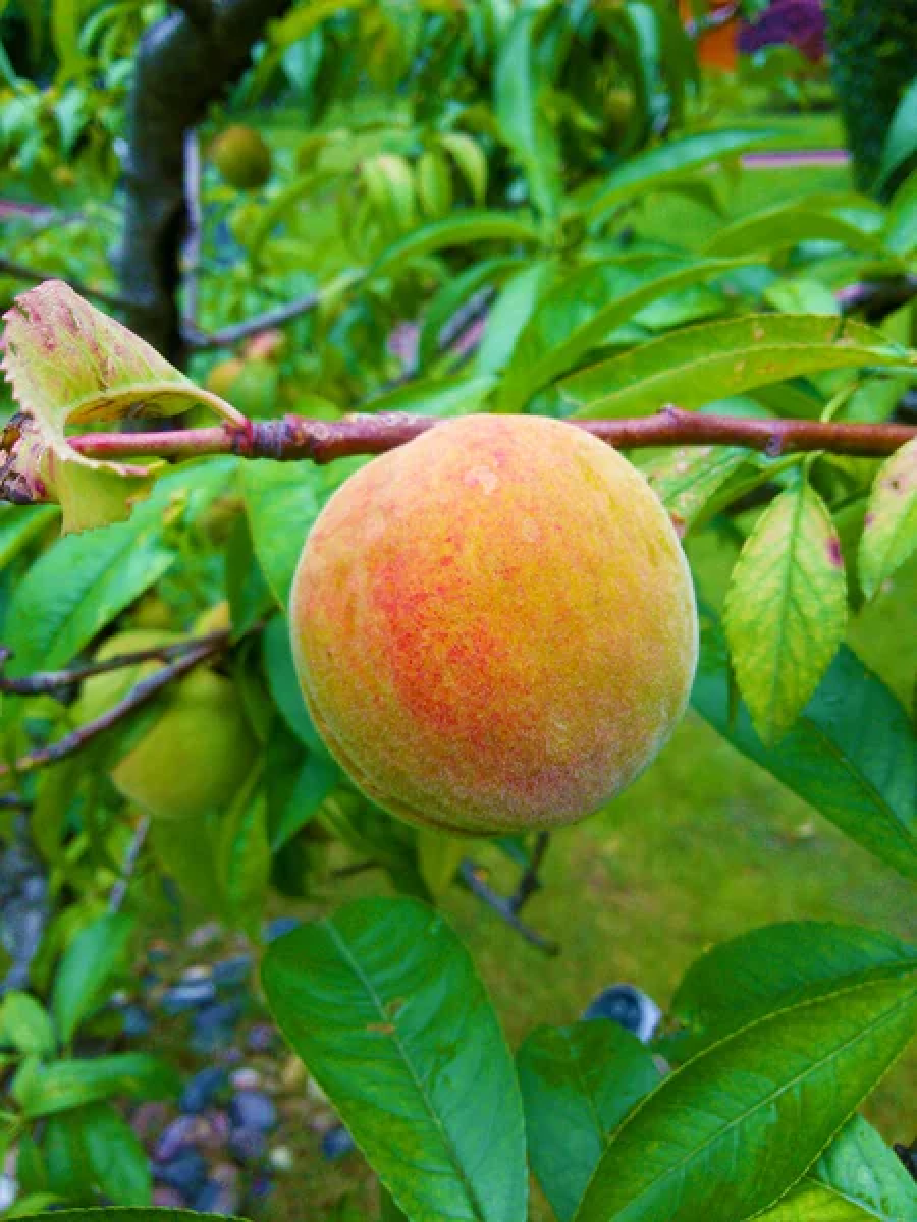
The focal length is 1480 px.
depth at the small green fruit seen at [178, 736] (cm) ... 33.9
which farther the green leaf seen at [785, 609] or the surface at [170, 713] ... surface at [170, 713]
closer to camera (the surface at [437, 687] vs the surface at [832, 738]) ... surface at [437, 687]
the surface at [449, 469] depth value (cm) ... 23.2
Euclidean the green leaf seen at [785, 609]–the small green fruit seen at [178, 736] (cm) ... 15.5
